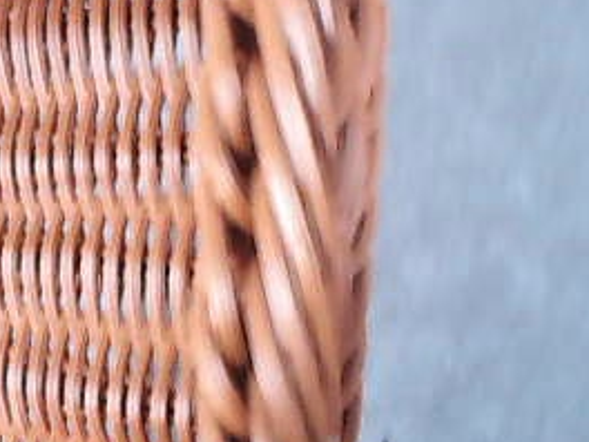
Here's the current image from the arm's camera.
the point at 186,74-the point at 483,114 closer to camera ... the point at 186,74
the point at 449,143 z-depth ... 0.34 m
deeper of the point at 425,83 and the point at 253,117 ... the point at 425,83
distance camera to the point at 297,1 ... 0.10 m
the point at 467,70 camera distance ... 0.35 m
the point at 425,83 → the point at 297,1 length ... 0.26 m
